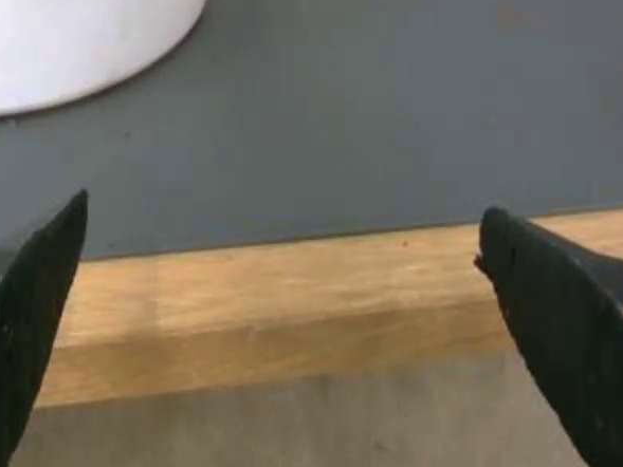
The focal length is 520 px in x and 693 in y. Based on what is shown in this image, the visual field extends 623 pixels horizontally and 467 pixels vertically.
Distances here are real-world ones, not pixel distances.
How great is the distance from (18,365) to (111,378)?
0.225 ft

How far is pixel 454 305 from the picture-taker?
0.17m

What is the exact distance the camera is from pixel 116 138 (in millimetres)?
206

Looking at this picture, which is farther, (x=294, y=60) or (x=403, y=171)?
(x=294, y=60)

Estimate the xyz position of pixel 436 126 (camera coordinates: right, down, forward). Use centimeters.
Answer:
(5.3, -3.5, 23.4)

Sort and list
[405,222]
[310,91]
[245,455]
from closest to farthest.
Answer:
[405,222] → [310,91] → [245,455]

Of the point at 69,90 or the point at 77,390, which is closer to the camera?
the point at 77,390

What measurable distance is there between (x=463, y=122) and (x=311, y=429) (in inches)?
34.95

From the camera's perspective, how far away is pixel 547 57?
0.28 m

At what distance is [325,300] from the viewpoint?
0.550 feet

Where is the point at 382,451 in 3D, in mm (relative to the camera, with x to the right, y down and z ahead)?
(137, 326, 1055)

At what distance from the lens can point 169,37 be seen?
0.24 meters

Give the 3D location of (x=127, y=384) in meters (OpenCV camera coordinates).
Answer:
(-0.058, 0.036, 0.157)

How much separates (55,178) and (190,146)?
0.05 m

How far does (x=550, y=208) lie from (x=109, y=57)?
0.601ft

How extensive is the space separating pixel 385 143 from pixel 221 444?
0.88m

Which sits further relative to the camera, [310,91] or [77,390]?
[310,91]

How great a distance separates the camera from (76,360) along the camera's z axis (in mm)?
149

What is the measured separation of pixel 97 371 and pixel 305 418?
947 mm

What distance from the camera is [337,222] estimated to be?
188 mm

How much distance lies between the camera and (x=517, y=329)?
0.12 meters

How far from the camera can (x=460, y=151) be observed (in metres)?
0.22

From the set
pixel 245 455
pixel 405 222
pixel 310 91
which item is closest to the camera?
pixel 405 222
